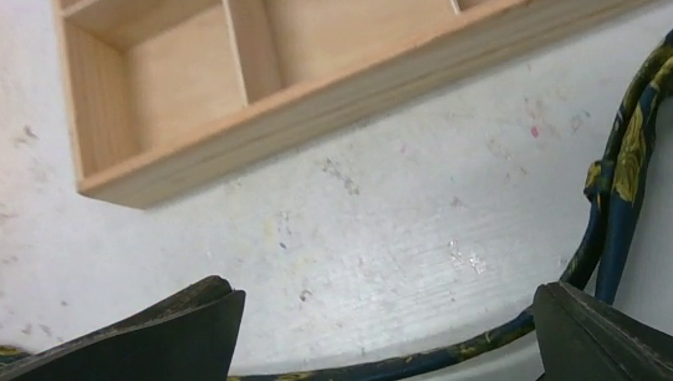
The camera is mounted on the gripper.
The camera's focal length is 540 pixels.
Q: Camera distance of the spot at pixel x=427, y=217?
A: 27.8cm.
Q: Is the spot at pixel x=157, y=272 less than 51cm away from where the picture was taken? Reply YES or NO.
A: YES.
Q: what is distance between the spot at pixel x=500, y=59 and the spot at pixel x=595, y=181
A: 9.2cm.
